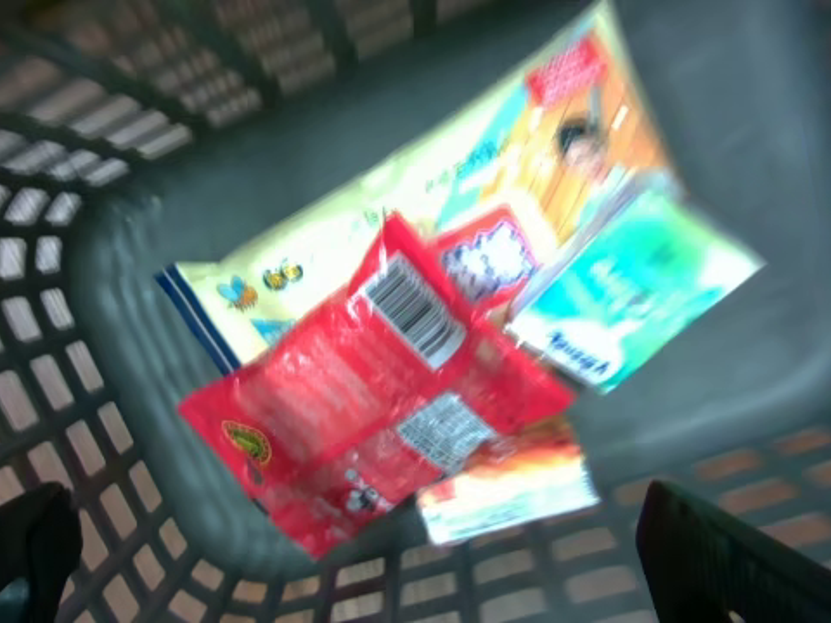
### Trimming one side off the image so that the teal pack stays in, which side goes, the right or left?
Left.

### Which side of the image, right or left, is nearer to the teal pack?
Right.

